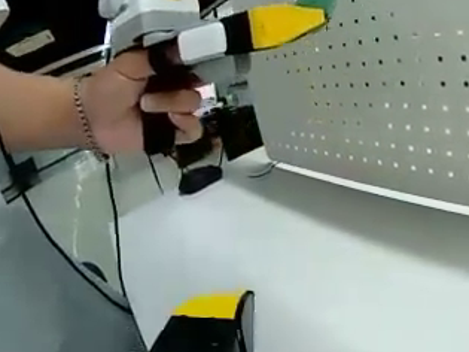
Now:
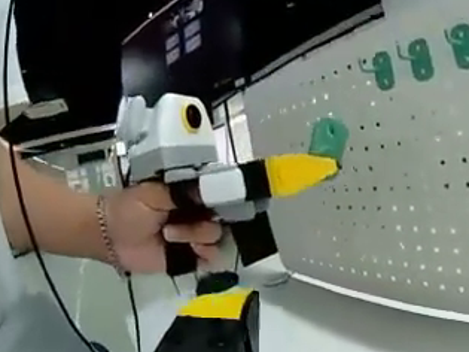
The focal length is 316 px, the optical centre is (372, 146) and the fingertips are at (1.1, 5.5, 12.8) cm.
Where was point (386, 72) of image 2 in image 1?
out of view
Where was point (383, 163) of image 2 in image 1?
[373, 36]
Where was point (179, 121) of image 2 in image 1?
out of view
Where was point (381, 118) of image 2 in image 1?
out of view
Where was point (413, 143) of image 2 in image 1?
[406, 15]
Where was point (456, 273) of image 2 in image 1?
[446, 156]
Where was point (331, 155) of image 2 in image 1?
[319, 6]
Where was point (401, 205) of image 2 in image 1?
[390, 81]
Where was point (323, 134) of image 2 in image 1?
out of view
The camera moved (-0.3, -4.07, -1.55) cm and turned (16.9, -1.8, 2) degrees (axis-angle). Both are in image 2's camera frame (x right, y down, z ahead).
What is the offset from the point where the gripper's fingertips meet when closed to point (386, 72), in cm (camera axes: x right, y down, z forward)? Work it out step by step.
Match in image 1: out of view, so can't triangulate
Estimated depth ≈ 35.7 cm
Right of the camera ≈ 1.6 cm
Down from the camera ≈ -8.6 cm
Offset = (right, down, depth) - fingertips = (1.6, -8.6, 35.7) - (1.1, 5.5, 12.8) = (0.5, -14.1, 22.9) cm
Between the fingers? no
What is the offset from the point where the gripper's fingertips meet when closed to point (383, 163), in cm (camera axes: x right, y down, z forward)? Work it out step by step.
Match in image 1: (373, 36)
Lens distortion: too large to triangulate
Estimated depth ≈ 38.4 cm
Right of the camera = (x - centre x) * depth / focal length = (383 - 372) * 38.4 / 316 = 1.3 cm
Down from the camera = (y - centre y) * depth / focal length = (163 - 146) * 38.4 / 316 = 2.1 cm
Offset = (right, down, depth) - fingertips = (1.3, 2.1, 38.4) - (1.1, 5.5, 12.8) = (0.2, -3.4, 25.6) cm
Between the fingers? no
